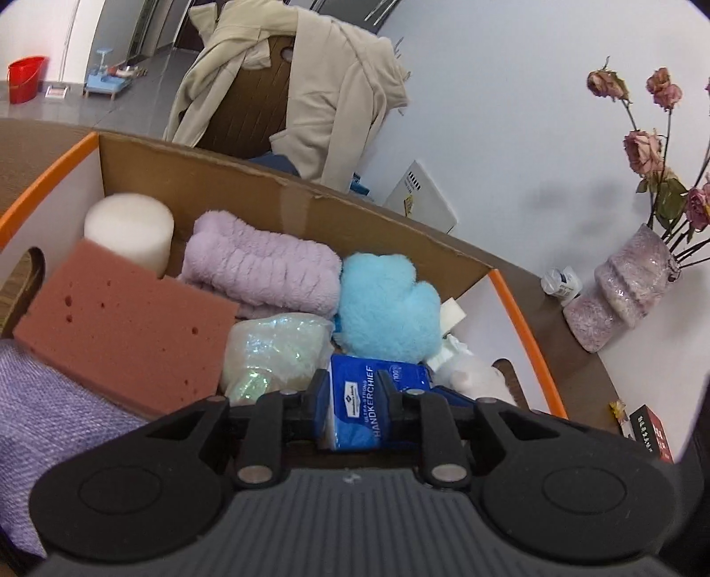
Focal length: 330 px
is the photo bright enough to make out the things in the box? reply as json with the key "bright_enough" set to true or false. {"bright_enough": true}
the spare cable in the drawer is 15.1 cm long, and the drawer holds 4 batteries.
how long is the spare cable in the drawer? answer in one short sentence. the spare cable is 15.1 cm long.
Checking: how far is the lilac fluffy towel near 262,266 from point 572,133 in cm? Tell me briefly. Straight-line distance, the lilac fluffy towel near 262,266 to point 572,133: 86.8cm.
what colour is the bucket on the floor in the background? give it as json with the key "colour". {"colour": "red"}
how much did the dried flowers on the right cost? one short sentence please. i can't tell what the flowers cost from a photo.
